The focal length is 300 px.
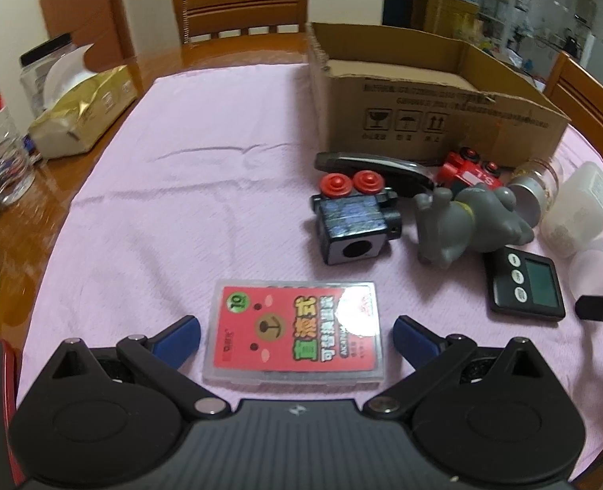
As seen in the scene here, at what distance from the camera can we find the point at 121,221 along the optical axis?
0.192 m

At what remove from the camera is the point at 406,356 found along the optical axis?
0.390 ft

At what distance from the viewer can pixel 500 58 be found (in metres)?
2.180

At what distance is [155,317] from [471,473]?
162 mm

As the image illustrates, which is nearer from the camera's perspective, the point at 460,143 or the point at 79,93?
the point at 460,143

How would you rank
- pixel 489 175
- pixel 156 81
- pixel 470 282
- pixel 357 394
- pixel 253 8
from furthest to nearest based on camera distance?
1. pixel 253 8
2. pixel 156 81
3. pixel 489 175
4. pixel 470 282
5. pixel 357 394

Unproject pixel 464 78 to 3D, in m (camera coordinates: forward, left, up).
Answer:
(0.353, -0.253, 0.258)

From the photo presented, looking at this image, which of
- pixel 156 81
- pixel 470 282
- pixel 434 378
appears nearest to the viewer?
pixel 434 378

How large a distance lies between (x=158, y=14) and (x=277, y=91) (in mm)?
2008

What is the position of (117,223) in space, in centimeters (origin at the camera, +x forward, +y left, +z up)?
(19.2, 13.9, 1.6)

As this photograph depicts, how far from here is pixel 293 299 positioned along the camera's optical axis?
0.148 meters

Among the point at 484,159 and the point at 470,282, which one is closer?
the point at 470,282

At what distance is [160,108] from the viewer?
11.86 inches

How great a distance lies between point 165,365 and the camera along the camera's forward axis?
74 mm

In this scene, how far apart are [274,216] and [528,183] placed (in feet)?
0.621

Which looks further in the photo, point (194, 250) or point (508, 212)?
point (194, 250)

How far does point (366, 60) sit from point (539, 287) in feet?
1.222

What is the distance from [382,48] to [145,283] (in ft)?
1.373

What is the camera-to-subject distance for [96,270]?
0.548 feet

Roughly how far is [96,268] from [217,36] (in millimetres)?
805

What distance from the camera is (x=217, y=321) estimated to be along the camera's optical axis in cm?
14.4

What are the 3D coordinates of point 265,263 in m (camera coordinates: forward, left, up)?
(0.173, 0.022, -0.011)

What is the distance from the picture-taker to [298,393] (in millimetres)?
129
